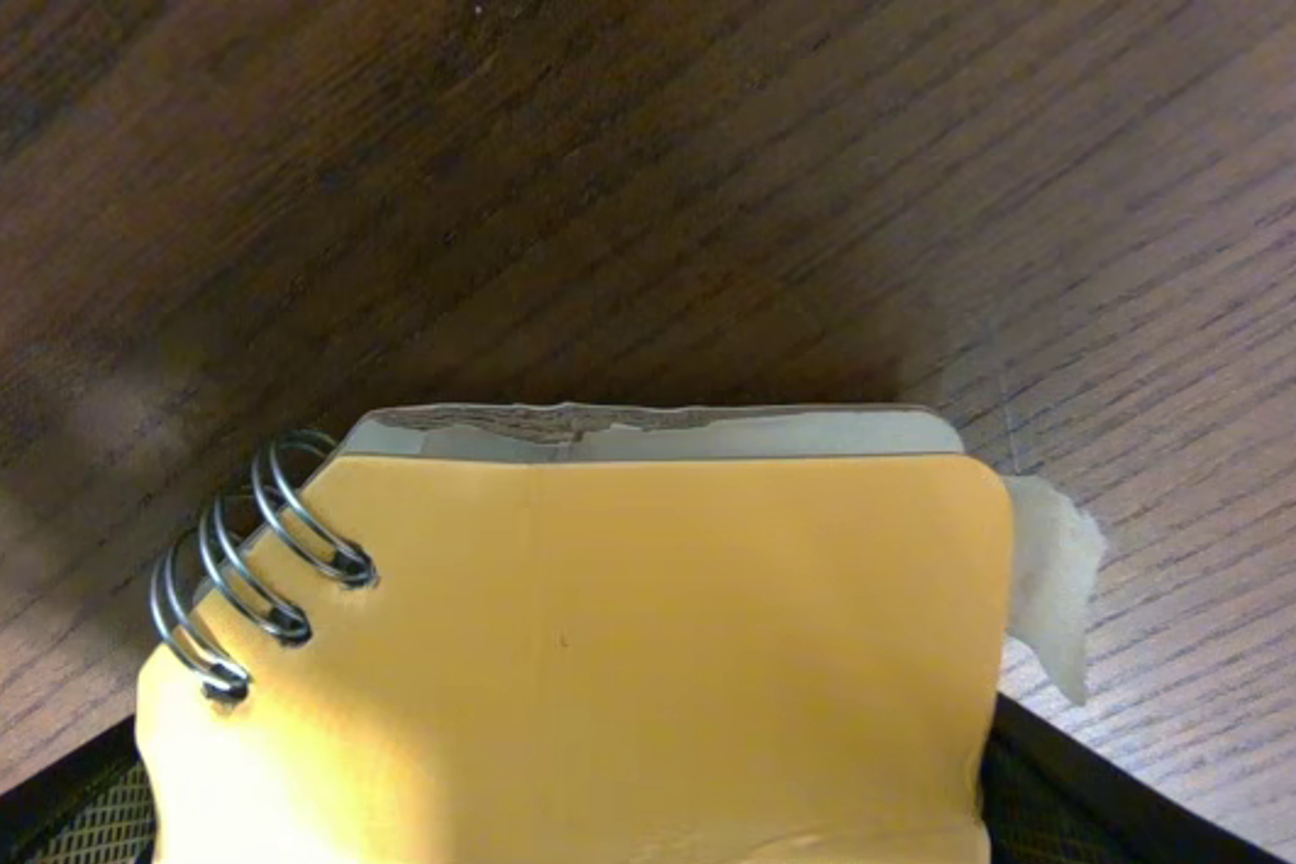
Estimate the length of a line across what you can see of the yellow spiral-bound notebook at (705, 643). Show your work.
Actual size ~ 7.3 cm
Endpoints: (176, 643), (999, 643)
Size in the image = 999 - 176 = 823 px
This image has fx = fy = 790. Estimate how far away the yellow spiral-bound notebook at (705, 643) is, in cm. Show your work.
Distance from the camera = focal length * actual size / size in the image = 790 * 7.3 / 823 = 7.0 cm
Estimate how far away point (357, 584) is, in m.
0.069
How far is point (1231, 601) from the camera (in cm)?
10.0
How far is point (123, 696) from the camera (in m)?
0.099
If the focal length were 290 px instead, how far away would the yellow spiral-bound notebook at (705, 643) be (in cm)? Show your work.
Distance from the camera = focal length * actual size / size in the image = 290 * 7.3 / 823 = 2.6 cm
